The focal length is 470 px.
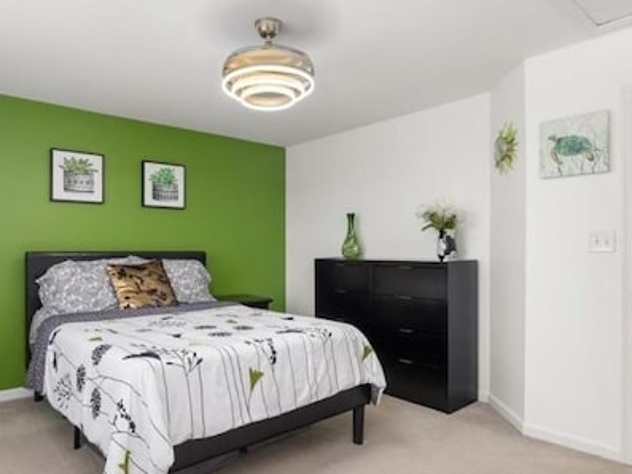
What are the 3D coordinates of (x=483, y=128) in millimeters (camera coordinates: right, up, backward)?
(1268, 838, -3837)

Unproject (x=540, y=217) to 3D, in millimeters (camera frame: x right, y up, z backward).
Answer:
(1373, 119, -3106)

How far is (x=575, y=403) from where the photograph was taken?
292 cm

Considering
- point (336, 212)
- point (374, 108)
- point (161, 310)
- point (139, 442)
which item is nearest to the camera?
point (139, 442)

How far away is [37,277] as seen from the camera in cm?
342

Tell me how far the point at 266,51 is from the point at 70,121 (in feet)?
7.92

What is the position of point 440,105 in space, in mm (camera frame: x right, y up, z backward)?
(1008, 1087, -4096)

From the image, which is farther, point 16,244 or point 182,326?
point 16,244

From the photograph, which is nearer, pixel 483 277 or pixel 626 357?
pixel 626 357

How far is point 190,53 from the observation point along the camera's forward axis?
283cm

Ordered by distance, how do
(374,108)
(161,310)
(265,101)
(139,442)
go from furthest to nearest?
(374,108) → (161,310) → (265,101) → (139,442)

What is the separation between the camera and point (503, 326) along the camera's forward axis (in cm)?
350

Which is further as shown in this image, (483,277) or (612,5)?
(483,277)

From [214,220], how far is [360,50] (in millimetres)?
2478

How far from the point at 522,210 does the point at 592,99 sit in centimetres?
73

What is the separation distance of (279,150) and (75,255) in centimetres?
266

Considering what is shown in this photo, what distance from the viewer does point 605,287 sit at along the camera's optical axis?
2832mm

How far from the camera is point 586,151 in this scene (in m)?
2.90

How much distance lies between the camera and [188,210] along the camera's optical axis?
456cm

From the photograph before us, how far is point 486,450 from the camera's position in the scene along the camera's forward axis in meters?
2.82

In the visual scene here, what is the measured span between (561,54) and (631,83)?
434 millimetres

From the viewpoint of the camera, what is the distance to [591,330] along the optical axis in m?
2.88

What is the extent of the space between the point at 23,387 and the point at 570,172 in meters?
4.08
